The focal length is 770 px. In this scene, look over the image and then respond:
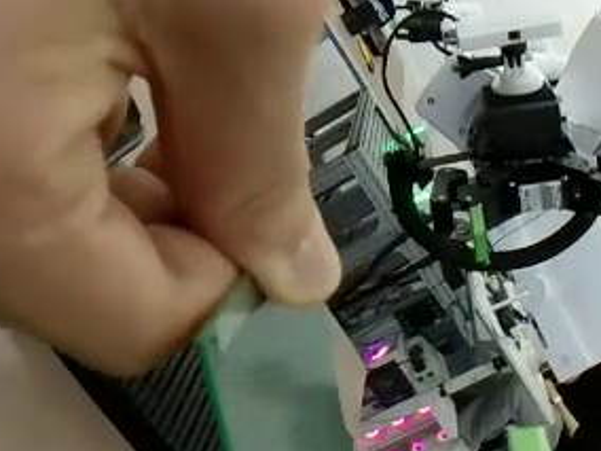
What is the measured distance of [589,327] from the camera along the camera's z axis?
2462mm

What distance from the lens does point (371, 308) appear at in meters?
2.635

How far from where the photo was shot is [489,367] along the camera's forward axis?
255.3cm

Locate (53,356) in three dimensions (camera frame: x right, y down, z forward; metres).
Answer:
(-0.151, 0.078, 0.445)

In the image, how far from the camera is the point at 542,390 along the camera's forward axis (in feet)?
8.186

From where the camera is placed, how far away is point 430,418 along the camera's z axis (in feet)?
8.794

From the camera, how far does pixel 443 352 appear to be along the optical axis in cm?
273.4

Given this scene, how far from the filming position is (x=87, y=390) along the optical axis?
1.493 feet

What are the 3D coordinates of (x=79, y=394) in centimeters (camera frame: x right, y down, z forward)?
(-13.6, 10.1, 44.7)

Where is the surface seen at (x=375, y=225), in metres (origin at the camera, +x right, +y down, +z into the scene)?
(0.239, -0.001, 2.447)

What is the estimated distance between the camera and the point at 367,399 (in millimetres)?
2747

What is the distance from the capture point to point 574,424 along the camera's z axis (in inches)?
116.19
